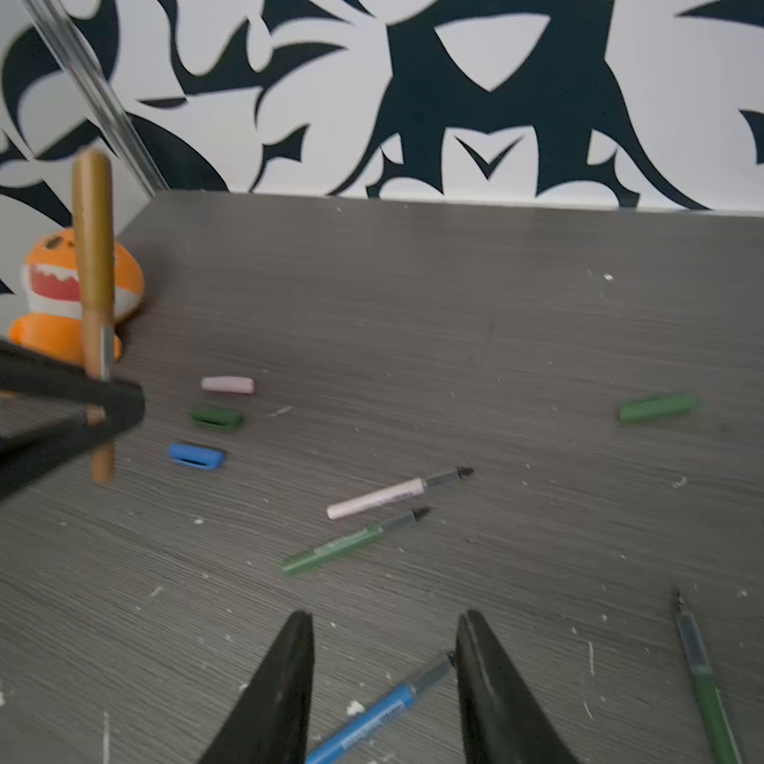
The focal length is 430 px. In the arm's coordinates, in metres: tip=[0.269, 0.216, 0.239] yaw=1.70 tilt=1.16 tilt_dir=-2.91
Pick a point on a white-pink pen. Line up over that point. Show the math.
White-pink pen: pixel (416, 486)
Going straight down, the gripper lands at: (467, 708)
Gap right in the image ≈ -0.024 m
Gap up in the image ≈ 0.137 m
Image right, in the arm's axes = (cos(yaw), sin(yaw)) = (cos(1.70), sin(1.70)) = (-0.129, 0.992)
Image up, in the arm's axes = (-sin(yaw), cos(yaw)) = (-0.992, -0.129)
Move = gap right · image right + gap up · image up = -0.024 · (-0.129, 0.992) + 0.137 · (-0.992, -0.129) = (-0.133, -0.041) m
Target = tip + move = (0.269, 0.216) + (-0.133, -0.041) = (0.136, 0.175) m
Distance to move = √((-0.133)² + (-0.041)²) = 0.139 m
Lined up before the move (within 0.02 m)? 0.139 ≥ 0.02, so no
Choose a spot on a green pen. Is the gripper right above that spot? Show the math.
Green pen: pixel (306, 561)
Going straight down, the gripper lands at: (467, 708)
Gap right in the image ≈ -0.112 m
Gap up in the image ≈ 0.089 m
Image right, in the arm's axes = (cos(yaw), sin(yaw)) = (cos(1.70), sin(1.70)) = (-0.129, 0.992)
Image up, in the arm's axes = (-sin(yaw), cos(yaw)) = (-0.992, -0.129)
Move = gap right · image right + gap up · image up = -0.112 · (-0.129, 0.992) + 0.089 · (-0.992, -0.129) = (-0.074, -0.123) m
Target = tip + move = (0.269, 0.216) + (-0.074, -0.123) = (0.195, 0.093) m
Distance to move = √((-0.074)² + (-0.123)²) = 0.144 m
Lined up (within 0.02 m)? 0.144 ≥ 0.02, so no
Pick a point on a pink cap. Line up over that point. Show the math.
Pink cap: pixel (212, 383)
Going straight down, the gripper lands at: (467, 708)
Gap right in the image ≈ -0.232 m
Gap up in the image ≈ 0.268 m
Image right, in the arm's axes = (cos(yaw), sin(yaw)) = (cos(1.70), sin(1.70)) = (-0.129, 0.992)
Image up, in the arm's axes = (-sin(yaw), cos(yaw)) = (-0.992, -0.129)
Move = gap right · image right + gap up · image up = -0.232 · (-0.129, 0.992) + 0.268 · (-0.992, -0.129) = (-0.236, -0.265) m
Target = tip + move = (0.269, 0.216) + (-0.236, -0.265) = (0.033, -0.049) m
Distance to move = √((-0.236)² + (-0.265)²) = 0.355 m
Lined up before the move (within 0.02 m)? 0.355 ≥ 0.02, so no
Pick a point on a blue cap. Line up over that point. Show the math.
Blue cap: pixel (200, 457)
Going straight down, the gripper lands at: (467, 708)
Gap right in the image ≈ -0.225 m
Gap up in the image ≈ 0.186 m
Image right, in the arm's axes = (cos(yaw), sin(yaw)) = (cos(1.70), sin(1.70)) = (-0.129, 0.992)
Image up, in the arm's axes = (-sin(yaw), cos(yaw)) = (-0.992, -0.129)
Move = gap right · image right + gap up · image up = -0.225 · (-0.129, 0.992) + 0.186 · (-0.992, -0.129) = (-0.155, -0.247) m
Target = tip + move = (0.269, 0.216) + (-0.155, -0.247) = (0.114, -0.031) m
Distance to move = √((-0.155)² + (-0.247)²) = 0.292 m
Lined up before the move (within 0.02 m)? 0.292 ≥ 0.02, so no
